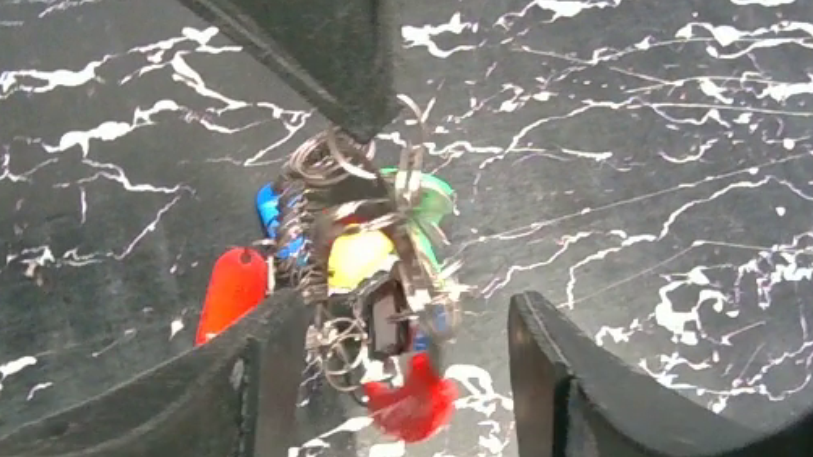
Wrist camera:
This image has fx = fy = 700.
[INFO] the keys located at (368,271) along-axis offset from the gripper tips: 13 mm.
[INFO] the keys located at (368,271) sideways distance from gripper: Left 8 mm.
